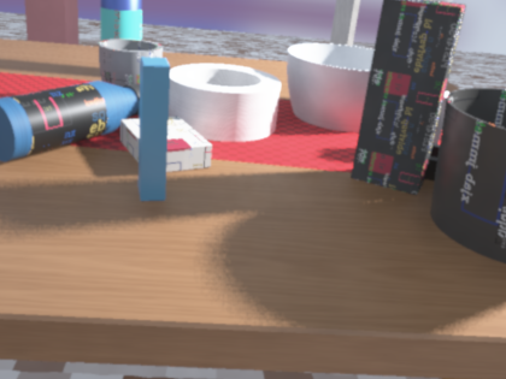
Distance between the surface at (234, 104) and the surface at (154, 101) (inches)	6.1
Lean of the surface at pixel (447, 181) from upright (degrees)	5
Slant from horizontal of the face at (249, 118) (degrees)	90
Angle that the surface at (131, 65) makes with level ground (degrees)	88
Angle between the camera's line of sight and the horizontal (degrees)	25
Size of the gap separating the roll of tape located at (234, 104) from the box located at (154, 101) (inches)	4.6
